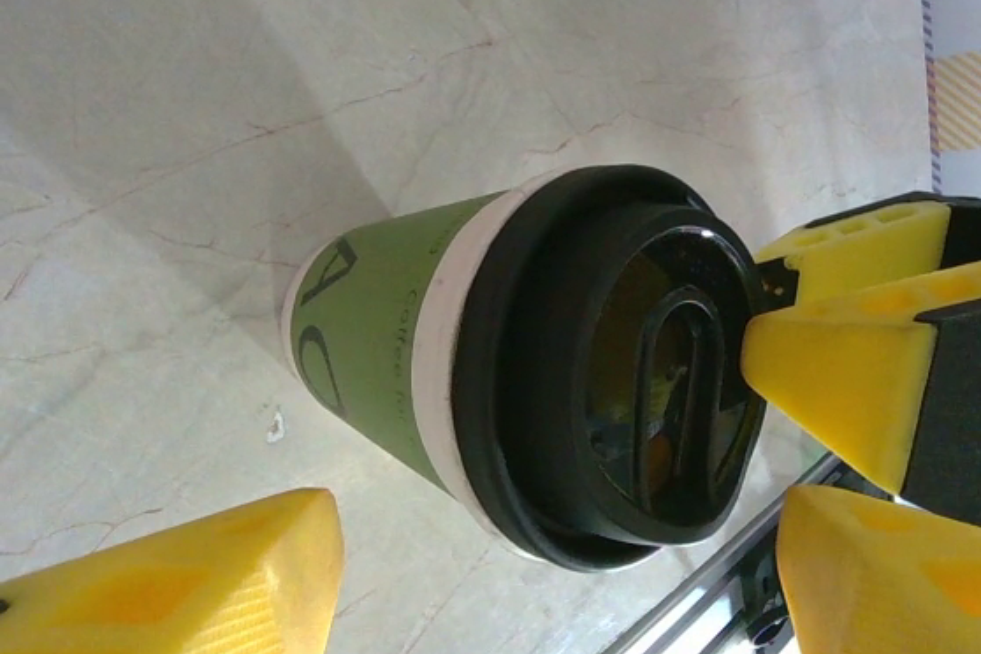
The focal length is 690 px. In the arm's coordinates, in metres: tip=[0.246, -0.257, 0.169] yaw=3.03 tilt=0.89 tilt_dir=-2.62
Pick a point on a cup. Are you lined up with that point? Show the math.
Cup: at (533, 341)
Spot straight below the gripper: (193, 396)
Offset right in the image ≈ 0.017 m
Offset up in the image ≈ 0.022 m
Image right, in the arm's axes = (cos(yaw), sin(yaw)) = (cos(3.03), sin(3.03)) = (-0.994, 0.111)
Image up, in the arm's axes = (-sin(yaw), cos(yaw)) = (-0.111, -0.994)
Move = offset right × image right + offset up × image up = 0.017 × (-0.994, 0.111) + 0.022 × (-0.111, -0.994) = (-0.019, -0.020) m
Target = tip + move = (0.246, -0.257) + (-0.019, -0.020) = (0.227, -0.277) m
Distance to move = √((-0.019)² + (-0.020)²) = 0.028 m
Lined up (within 0.02 m)? 0.028 ≥ 0.02, so no
